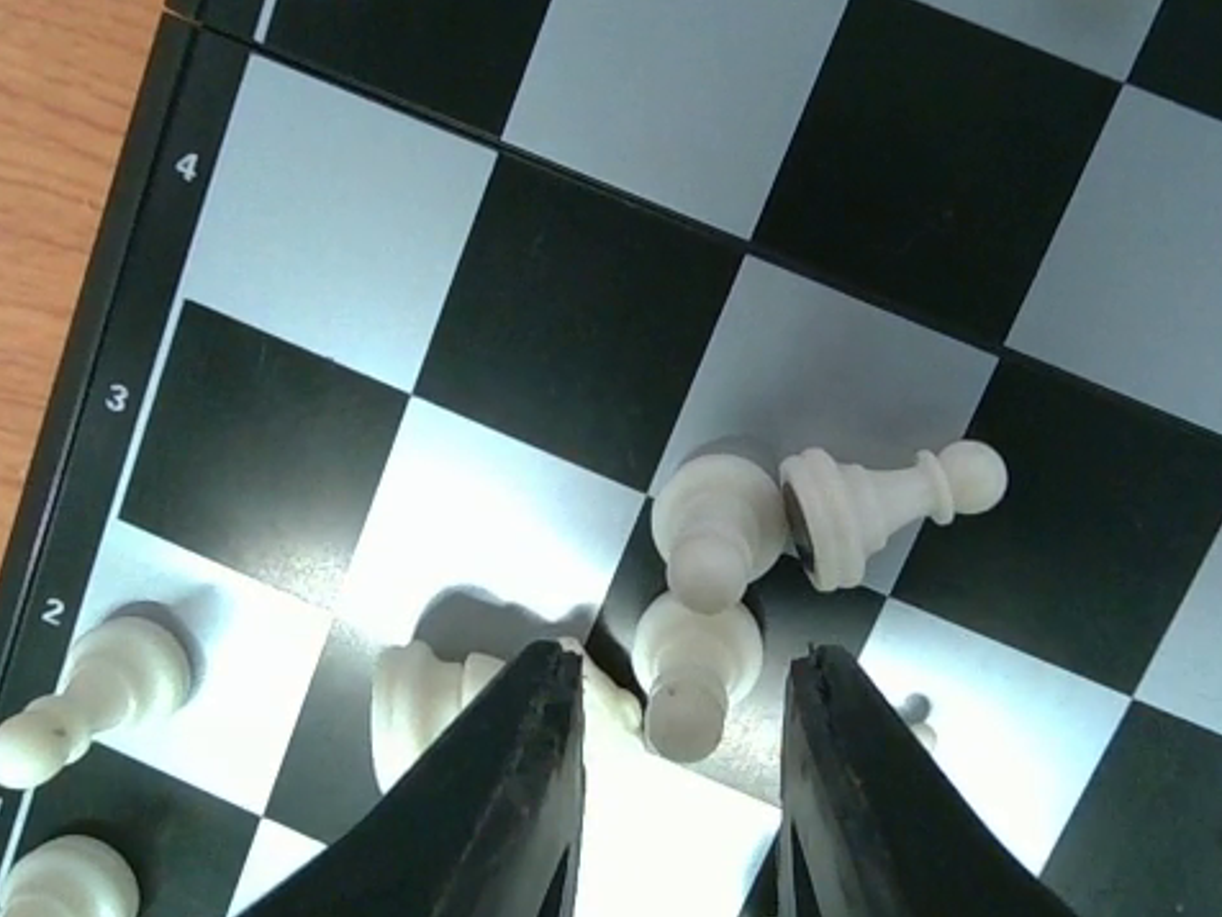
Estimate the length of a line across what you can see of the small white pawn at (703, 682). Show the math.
Real span ~ 1.4 cm
Edges: (635, 672), (750, 689)
Span in pixels = sqrt((750 - 635)**2 + (689 - 672)**2) = 116 px
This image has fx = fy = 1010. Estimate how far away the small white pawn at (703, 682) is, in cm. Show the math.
Distance from the camera = focal length * real span / span in pixels = 1010 * 1.4 / 116 = 12.2 cm
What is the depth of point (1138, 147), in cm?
11.1
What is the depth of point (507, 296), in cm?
12.1
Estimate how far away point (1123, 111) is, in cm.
11.1
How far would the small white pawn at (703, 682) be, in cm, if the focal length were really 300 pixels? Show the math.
Distance from the camera = focal length * real span / span in pixels = 300 * 1.4 / 116 = 3.6 cm
